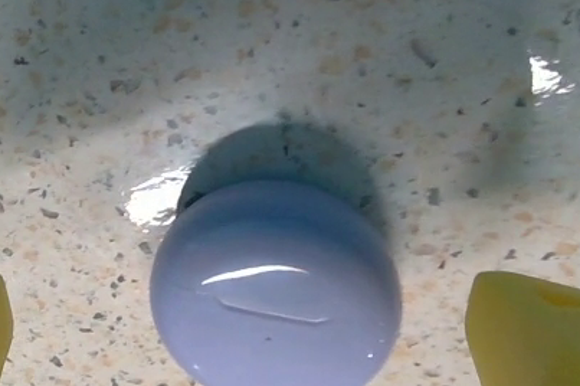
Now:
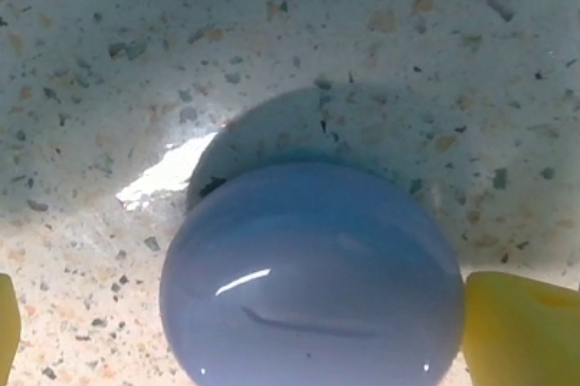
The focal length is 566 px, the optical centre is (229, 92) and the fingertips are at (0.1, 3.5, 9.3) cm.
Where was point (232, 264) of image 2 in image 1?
[210, 262]
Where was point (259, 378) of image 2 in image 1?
[231, 360]
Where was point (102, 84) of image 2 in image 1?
[105, 113]
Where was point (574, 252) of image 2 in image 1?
[500, 260]
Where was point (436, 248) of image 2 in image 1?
[385, 253]
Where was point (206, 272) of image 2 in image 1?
[189, 270]
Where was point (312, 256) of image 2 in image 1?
[278, 255]
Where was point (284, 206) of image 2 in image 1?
[251, 215]
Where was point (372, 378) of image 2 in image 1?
[324, 360]
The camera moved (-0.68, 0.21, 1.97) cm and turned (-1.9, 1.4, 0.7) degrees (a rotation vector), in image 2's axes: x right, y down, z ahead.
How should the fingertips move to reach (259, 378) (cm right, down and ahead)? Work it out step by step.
Same point in image 1: (231, 360)
Lens distortion: small
With the camera's turn undone = (231, 360) rotated by (1.9, -1.4, -0.7) degrees = (220, 337)
Parallax in y = 337 − 378 = -41 px
Pixels from centre = 337 − 92 = 245 px
Depth = (focal length × move down − pixels from centre × move ahead) ÷ parallax = (566 × 0.21 − 245 × 1.97) ÷ (-41) = (118.86 − 482.65) ÷ (-41) = -363.79 ÷ (-41) = 8.9 cm
Right of the camera = (x − centre x) × depth ÷ focal length = (259 − 229) × 8.9 ÷ 566 = 0.5 cm
Down from the camera = (y − centre y) × depth ÷ focal length = (378 − 92) × 8.9 ÷ 566 = 4.5 cm
From the fingertips = (right, down, depth) − fingertips = (0.5, 4.5, 8.9) − (0.1, 3.5, 9.3) = (0.4, 1.0, -0.4) cm
Is that point where the fingertips would close? yes
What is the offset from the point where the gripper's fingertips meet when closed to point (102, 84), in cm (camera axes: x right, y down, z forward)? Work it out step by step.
Same point in image 1: (105, 113)
Lens distortion: small
With the camera's turn undone = (105, 113) rotated by (1.9, -1.4, -0.7) degrees = (91, 96)
Parallax in y = 96 − 84 = 12 px
Pixels from centre = 96 − 92 = 4 px
Depth = (focal length × move down − pixels from centre × move ahead) ÷ parallax = (566 × 0.21 − 4 × 1.97) ÷ 12 = (118.86 − 7.88) ÷ 12 = 110.98 ÷ 12 = 9.2 cm
Right of the camera = (x − centre x) × depth ÷ focal length = (102 − 229) × 9.2 ÷ 566 = -2.1 cm
Down from the camera = (y − centre y) × depth ÷ focal length = (84 − 92) × 9.2 ÷ 566 = -0.1 cm
From the fingertips = (right, down, depth) − fingertips = (-2.1, -0.1, 9.2) − (0.1, 3.5, 9.3) = (-2.2, -3.6, -0.1) cm
Is that point where the fingertips would close? no
